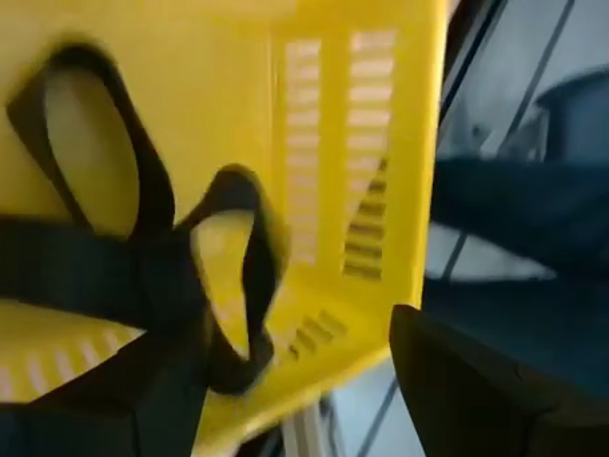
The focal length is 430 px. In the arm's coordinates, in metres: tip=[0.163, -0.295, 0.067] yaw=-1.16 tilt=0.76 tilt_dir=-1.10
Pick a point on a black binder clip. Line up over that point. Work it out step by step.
Black binder clip: pixel (140, 273)
Going straight down, the gripper lands at: (258, 303)
Error right in the picture ≈ -0.028 m
Error up in the picture ≈ 0.012 m
Picture right, in the arm's axes = (cos(yaw), sin(yaw)) = (cos(-1.16), sin(-1.16)) = (0.399, -0.917)
Picture up, in the arm's axes = (-sin(yaw), cos(yaw)) = (0.917, 0.399)
Move = error right × picture right + error up × picture up = -0.028 × (0.399, -0.917) + 0.012 × (0.917, 0.399) = (0.000, 0.030) m
Target = tip + move = (0.163, -0.295) + (0.000, 0.030) = (0.163, -0.265) m
Distance to move = √(0.000² + 0.030²) = 0.030 m
Already lined up (within 0.02 m)? 0.030 ≥ 0.02, so no
